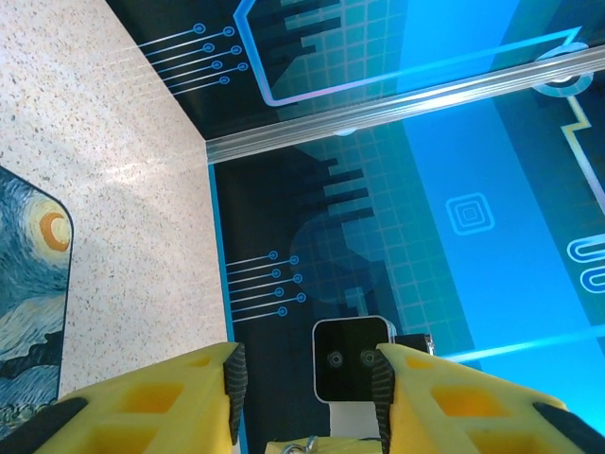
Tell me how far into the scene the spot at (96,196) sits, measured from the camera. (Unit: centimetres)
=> Looking through the camera, the spot at (96,196) is about 34.3 centimetres away.
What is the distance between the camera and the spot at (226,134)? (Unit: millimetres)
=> The camera is separated from the spot at (226,134) by 777 millimetres.
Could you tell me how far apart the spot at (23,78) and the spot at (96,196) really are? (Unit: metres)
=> The spot at (23,78) and the spot at (96,196) sit about 0.109 metres from each other.
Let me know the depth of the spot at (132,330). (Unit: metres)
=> Along the camera's viewing axis, the spot at (132,330) is 0.353 metres out.
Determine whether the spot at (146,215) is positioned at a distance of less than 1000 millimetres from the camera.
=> Yes.
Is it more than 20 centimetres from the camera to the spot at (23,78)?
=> Yes.
